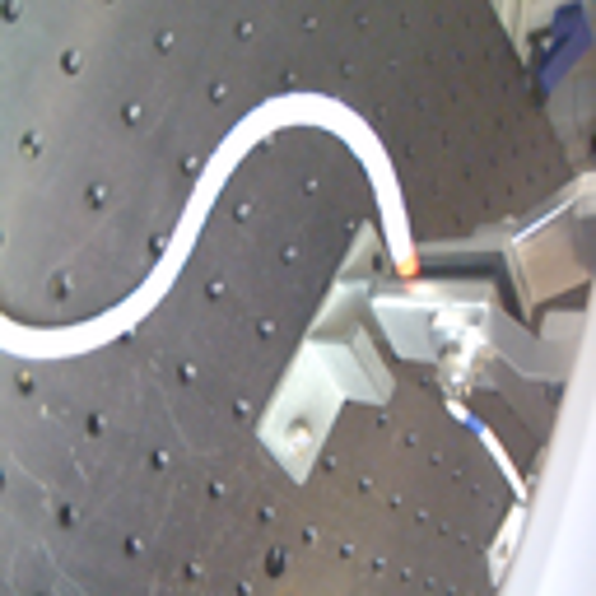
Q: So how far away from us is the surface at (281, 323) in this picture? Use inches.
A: 8 in
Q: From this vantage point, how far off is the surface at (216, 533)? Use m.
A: 0.17 m
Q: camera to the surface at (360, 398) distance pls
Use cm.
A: 20 cm
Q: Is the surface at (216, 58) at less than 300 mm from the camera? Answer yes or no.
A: yes
